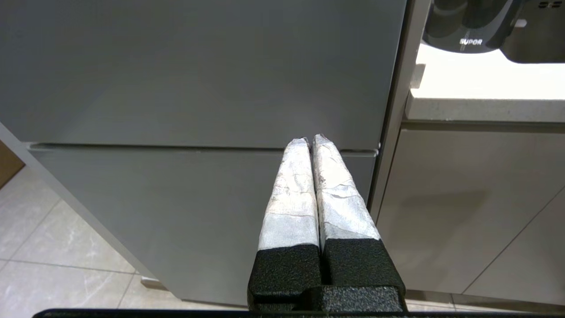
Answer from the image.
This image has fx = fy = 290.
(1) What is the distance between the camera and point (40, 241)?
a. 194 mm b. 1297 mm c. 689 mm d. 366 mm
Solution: b.
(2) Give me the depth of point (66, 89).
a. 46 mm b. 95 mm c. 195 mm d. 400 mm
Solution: d.
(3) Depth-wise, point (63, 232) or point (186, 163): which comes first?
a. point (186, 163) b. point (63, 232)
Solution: a.
